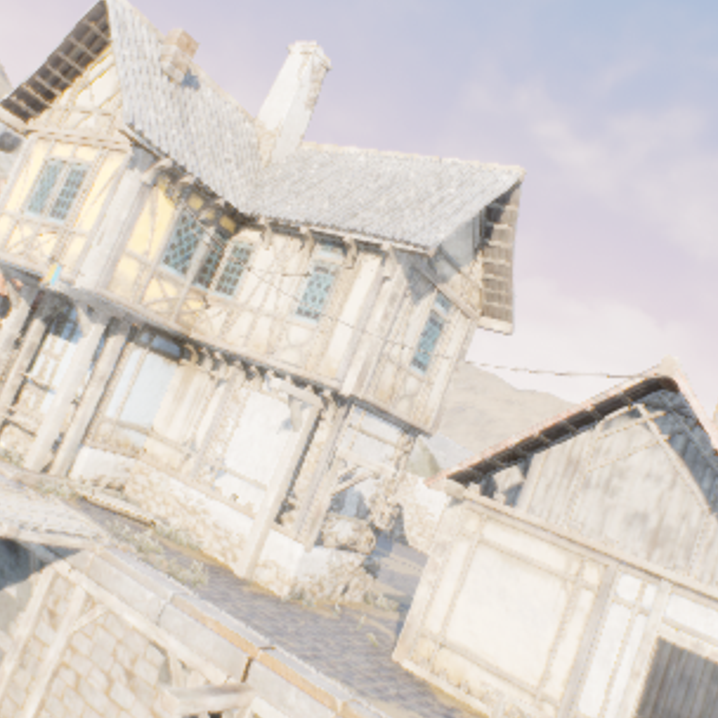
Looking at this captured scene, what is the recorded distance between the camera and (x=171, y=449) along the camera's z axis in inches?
673

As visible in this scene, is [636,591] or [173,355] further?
[173,355]

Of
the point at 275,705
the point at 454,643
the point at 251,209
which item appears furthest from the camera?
the point at 251,209

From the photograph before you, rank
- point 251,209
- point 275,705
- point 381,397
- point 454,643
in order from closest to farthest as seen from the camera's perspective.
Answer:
1. point 275,705
2. point 454,643
3. point 381,397
4. point 251,209

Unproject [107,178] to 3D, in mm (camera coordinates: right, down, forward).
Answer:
(-5092, -3678, 15110)

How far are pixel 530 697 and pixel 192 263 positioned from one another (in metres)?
10.7

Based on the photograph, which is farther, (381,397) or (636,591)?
(381,397)

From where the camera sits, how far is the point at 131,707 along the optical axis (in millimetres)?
11022

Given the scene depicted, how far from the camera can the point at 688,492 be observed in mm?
11450

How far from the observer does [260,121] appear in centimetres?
1948

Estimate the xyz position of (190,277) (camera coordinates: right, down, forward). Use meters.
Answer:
(-3.73, -1.83, 16.57)

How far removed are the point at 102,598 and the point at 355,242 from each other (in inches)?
314

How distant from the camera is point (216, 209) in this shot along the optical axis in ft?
54.7

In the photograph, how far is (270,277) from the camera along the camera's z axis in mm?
16353

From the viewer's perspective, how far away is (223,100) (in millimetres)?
18467

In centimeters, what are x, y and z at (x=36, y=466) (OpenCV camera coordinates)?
(-656, 215, 1537)

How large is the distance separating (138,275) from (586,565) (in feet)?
33.2

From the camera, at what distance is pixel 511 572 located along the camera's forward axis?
1250 centimetres

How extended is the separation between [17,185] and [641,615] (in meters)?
15.0

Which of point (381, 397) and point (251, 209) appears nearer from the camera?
point (381, 397)

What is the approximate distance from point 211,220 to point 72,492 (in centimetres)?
646

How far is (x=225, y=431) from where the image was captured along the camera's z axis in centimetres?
1648

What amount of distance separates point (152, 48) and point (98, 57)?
4.28 feet
